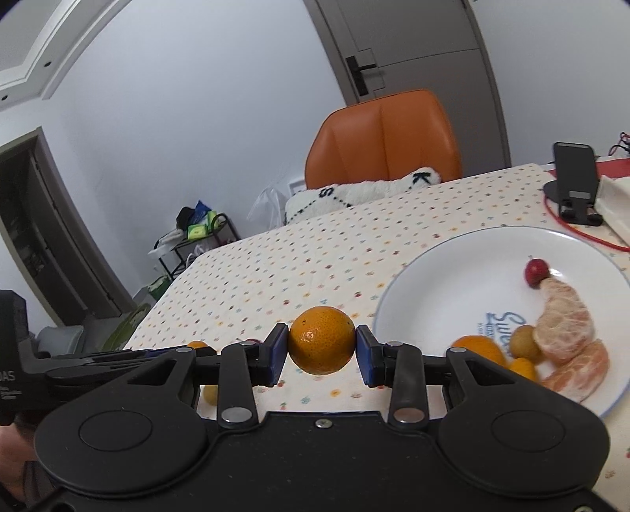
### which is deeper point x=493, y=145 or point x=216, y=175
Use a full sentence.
Seen from the camera, of point x=493, y=145 and point x=216, y=175 the further one is point x=216, y=175.

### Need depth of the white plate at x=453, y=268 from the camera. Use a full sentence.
Relative to the camera, the white plate at x=453, y=268 sits at a depth of 24.5 cm.

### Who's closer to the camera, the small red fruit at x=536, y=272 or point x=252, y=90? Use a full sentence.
Of the small red fruit at x=536, y=272 and point x=252, y=90, the lower depth value goes to the small red fruit at x=536, y=272.

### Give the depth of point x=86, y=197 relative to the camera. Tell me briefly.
The distance from the camera to point x=86, y=197 is 198.6 cm.

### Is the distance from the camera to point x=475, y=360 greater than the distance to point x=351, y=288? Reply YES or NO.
NO

